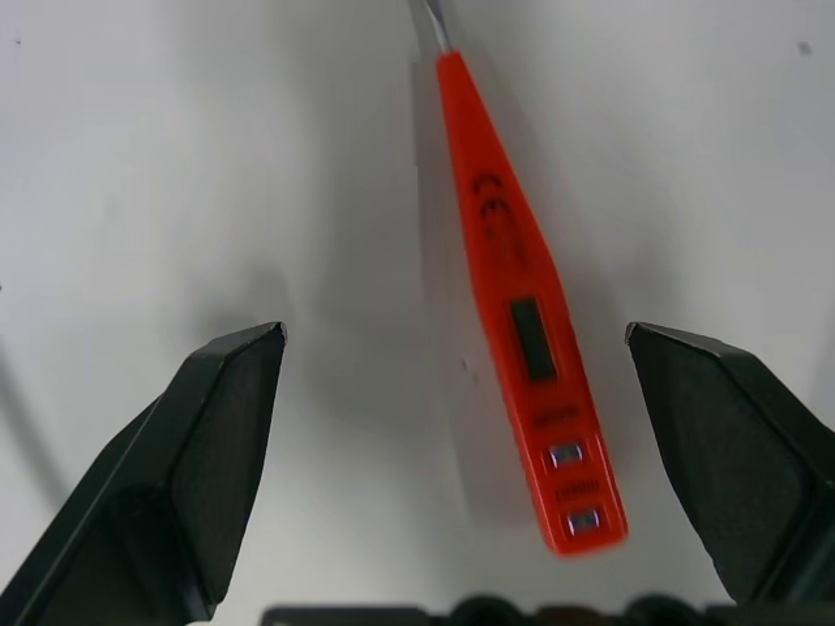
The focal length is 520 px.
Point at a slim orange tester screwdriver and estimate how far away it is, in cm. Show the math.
Position in the image: (522, 314)
Endpoints: (473, 285), (552, 263)
Span in pixels = √((552 − 473)² + (285 − 263)²) = 82 px
True span ≈ 1.6 cm
Depth = focal length × true span / span in pixels = 520 × 1.6 / 82 = 10.1 cm
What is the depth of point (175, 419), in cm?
6.6
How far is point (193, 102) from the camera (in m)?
0.10
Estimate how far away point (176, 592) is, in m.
0.07
